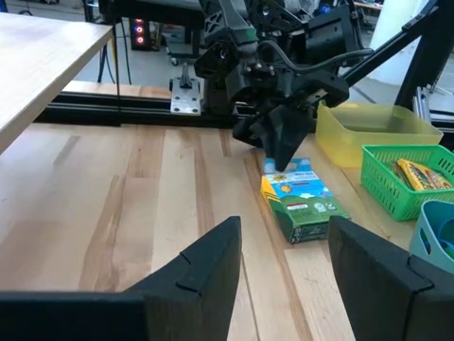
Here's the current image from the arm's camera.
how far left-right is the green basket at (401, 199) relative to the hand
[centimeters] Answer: right by 16.1 cm
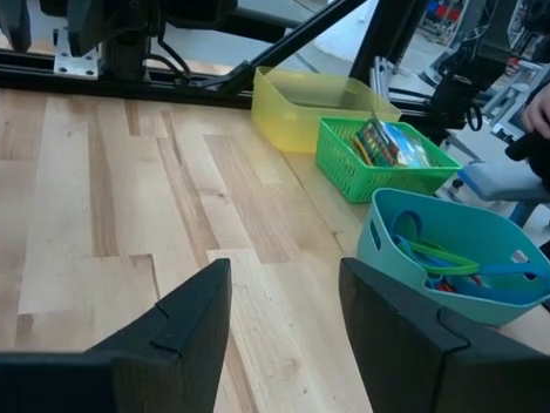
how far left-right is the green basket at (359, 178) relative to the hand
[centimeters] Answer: right by 10.0 cm
